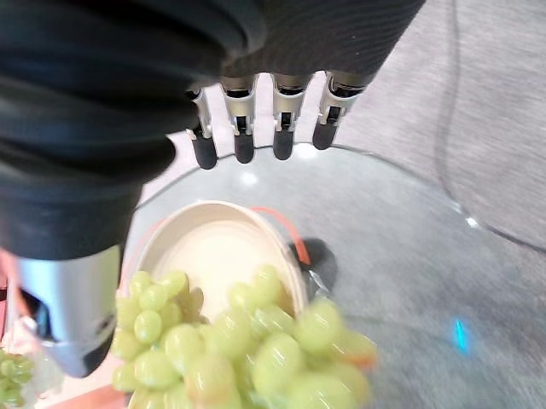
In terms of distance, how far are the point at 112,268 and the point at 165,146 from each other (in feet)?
0.119

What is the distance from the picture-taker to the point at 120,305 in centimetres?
24.3

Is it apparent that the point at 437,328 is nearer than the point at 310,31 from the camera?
No

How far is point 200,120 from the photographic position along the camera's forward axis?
0.536 ft

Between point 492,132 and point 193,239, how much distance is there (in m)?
0.586

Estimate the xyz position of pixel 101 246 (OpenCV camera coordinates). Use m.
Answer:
(-0.040, 0.007, 0.068)

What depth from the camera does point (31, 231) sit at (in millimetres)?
58

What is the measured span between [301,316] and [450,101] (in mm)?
619

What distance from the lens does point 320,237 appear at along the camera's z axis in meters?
0.623

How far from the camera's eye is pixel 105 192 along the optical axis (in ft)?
0.204

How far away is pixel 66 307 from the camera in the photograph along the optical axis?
6.9 centimetres

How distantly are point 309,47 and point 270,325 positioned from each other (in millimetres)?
129

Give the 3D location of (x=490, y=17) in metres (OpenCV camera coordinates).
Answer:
(0.481, -0.424, 0.552)

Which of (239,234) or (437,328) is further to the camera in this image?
(437,328)

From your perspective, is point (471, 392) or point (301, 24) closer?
point (301, 24)

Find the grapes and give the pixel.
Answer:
[256,342]

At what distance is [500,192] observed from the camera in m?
0.479

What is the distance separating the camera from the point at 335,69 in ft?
0.330
